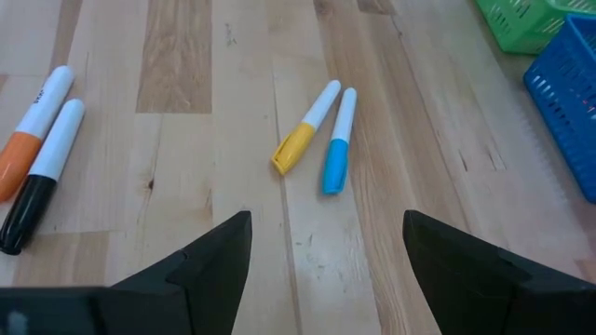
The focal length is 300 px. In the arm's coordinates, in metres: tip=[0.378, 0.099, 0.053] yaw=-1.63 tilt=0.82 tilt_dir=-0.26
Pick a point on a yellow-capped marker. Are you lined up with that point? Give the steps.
Yellow-capped marker: at (303, 130)
Where the gripper would land, going straight down: (292, 253)
Error right in the image: about 0.004 m
Error up in the image: about 0.076 m
Image right, in the arm's axes = (cos(yaw), sin(yaw)) = (cos(-1.63), sin(-1.63)) = (-0.059, -0.998)
Image up, in the arm's axes = (-sin(yaw), cos(yaw)) = (0.998, -0.059)
Move = error right * image right + error up * image up = 0.004 * (-0.059, -0.998) + 0.076 * (0.998, -0.059) = (0.076, -0.008) m
Goal = tip + move = (0.378, 0.099) + (0.076, -0.008) = (0.454, 0.091) m
Distance to move = sqrt(0.076^2 + (-0.008)^2) = 0.076 m
Lined up (within 0.02 m)? 0.076 >= 0.02, so no
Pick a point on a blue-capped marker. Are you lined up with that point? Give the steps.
Blue-capped marker: at (339, 144)
Where the gripper would land, going straight down: (292, 253)
Error right in the image: about 0.029 m
Error up in the image: about 0.068 m
Image right, in the arm's axes = (cos(yaw), sin(yaw)) = (cos(-1.63), sin(-1.63)) = (-0.059, -0.998)
Image up, in the arm's axes = (-sin(yaw), cos(yaw)) = (0.998, -0.059)
Move = error right * image right + error up * image up = 0.029 * (-0.059, -0.998) + 0.068 * (0.998, -0.059) = (0.066, -0.033) m
Goal = tip + move = (0.378, 0.099) + (0.066, -0.033) = (0.444, 0.066) m
Distance to move = sqrt(0.066^2 + (-0.033)^2) = 0.074 m
Lined up (within 0.02 m)? 0.074 >= 0.02, so no
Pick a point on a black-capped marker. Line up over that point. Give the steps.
Black-capped marker: at (42, 177)
Where the gripper would land, going straight down: (292, 253)
Error right in the image: about -0.130 m
Error up in the image: about 0.031 m
Image right, in the arm's axes = (cos(yaw), sin(yaw)) = (cos(-1.63), sin(-1.63)) = (-0.059, -0.998)
Image up, in the arm's axes = (-sin(yaw), cos(yaw)) = (0.998, -0.059)
Move = error right * image right + error up * image up = -0.130 * (-0.059, -0.998) + 0.031 * (0.998, -0.059) = (0.039, 0.128) m
Goal = tip + move = (0.378, 0.099) + (0.039, 0.128) = (0.417, 0.227) m
Distance to move = sqrt(0.039^2 + 0.128^2) = 0.134 m
Lined up already (within 0.02 m)? 0.134 >= 0.02, so no
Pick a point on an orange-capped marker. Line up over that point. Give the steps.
Orange-capped marker: at (27, 130)
Where the gripper would land, going straight down: (292, 253)
Error right in the image: about -0.146 m
Error up in the image: about 0.056 m
Image right, in the arm's axes = (cos(yaw), sin(yaw)) = (cos(-1.63), sin(-1.63)) = (-0.059, -0.998)
Image up, in the arm's axes = (-sin(yaw), cos(yaw)) = (0.998, -0.059)
Move = error right * image right + error up * image up = -0.146 * (-0.059, -0.998) + 0.056 * (0.998, -0.059) = (0.065, 0.142) m
Goal = tip + move = (0.378, 0.099) + (0.065, 0.142) = (0.443, 0.241) m
Distance to move = sqrt(0.065^2 + 0.142^2) = 0.156 m
Lined up already (within 0.02 m)? 0.156 >= 0.02, so no
